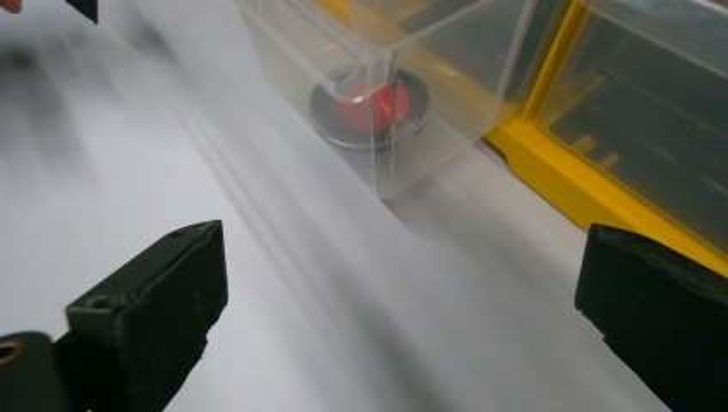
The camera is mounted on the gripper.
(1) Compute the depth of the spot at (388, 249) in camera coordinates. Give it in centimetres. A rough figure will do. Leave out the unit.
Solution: 18
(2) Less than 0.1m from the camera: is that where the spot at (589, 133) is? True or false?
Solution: false
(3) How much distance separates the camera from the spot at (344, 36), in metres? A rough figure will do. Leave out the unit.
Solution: 0.11
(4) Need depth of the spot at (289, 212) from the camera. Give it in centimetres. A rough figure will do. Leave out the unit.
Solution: 20
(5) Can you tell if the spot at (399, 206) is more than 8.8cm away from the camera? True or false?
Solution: true
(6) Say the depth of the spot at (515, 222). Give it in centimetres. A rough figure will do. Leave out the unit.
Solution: 19
